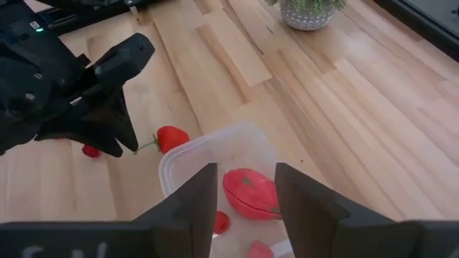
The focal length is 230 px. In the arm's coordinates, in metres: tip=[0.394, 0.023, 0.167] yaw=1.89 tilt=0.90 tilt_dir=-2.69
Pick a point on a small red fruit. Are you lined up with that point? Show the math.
Small red fruit: at (173, 136)
Where the gripper would land if it went straight down: (260, 222)
Offset right in the image ≈ -0.106 m
Offset up in the image ≈ 0.107 m
Image right, in the arm's axes = (cos(yaw), sin(yaw)) = (cos(1.89), sin(1.89)) = (-0.314, 0.949)
Image up, in the arm's axes = (-sin(yaw), cos(yaw)) = (-0.949, -0.314)
Move = offset right · image right + offset up · image up = -0.106 · (-0.314, 0.949) + 0.107 · (-0.949, -0.314) = (-0.068, -0.134) m
Goal = tip + move = (0.394, 0.023) + (-0.068, -0.134) = (0.326, -0.111) m
Length of the move = √((-0.068)² + (-0.134)²) = 0.150 m
Lined up (within 0.02 m)? 0.150 ≥ 0.02, so no
